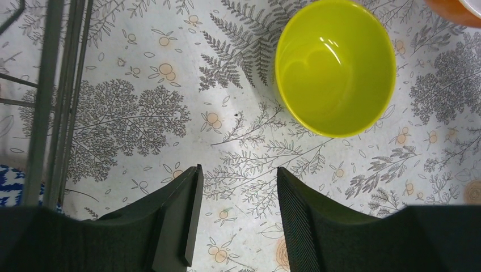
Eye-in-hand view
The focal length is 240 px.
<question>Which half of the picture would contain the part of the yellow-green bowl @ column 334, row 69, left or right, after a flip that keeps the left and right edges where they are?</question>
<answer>right</answer>
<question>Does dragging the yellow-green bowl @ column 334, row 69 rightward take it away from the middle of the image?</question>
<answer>yes</answer>
